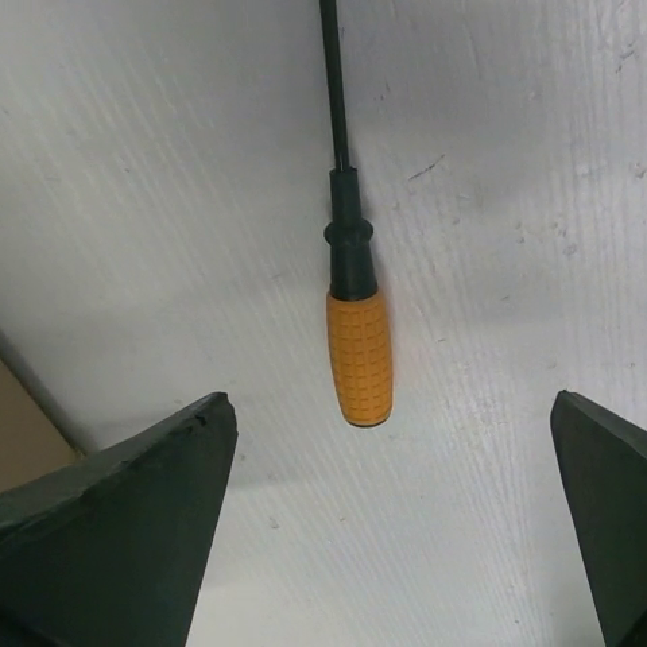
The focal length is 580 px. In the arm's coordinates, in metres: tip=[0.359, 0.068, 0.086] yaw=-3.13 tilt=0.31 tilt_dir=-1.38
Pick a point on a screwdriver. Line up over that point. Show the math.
Screwdriver: at (357, 324)
Where the gripper would land: (410, 276)
Gap right in the picture ≈ -0.016 m
Gap up in the picture ≈ -0.009 m
Picture right, in the arm's axes = (cos(yaw), sin(yaw)) = (cos(-3.13), sin(-3.13)) = (-1.000, -0.012)
Picture up, in the arm's axes = (-sin(yaw), cos(yaw)) = (0.012, -1.000)
Move = gap right × picture right + gap up × picture up = -0.016 × (-1.000, -0.012) + (-0.009) × (0.012, -1.000) = (0.016, 0.009) m
Target = tip + move = (0.359, 0.068) + (0.016, 0.009) = (0.375, 0.077) m
Length of the move = √(0.016² + 0.009²) = 0.018 m
Lined up before the move (within 0.02 m)? 0.018 < 0.02, so yes
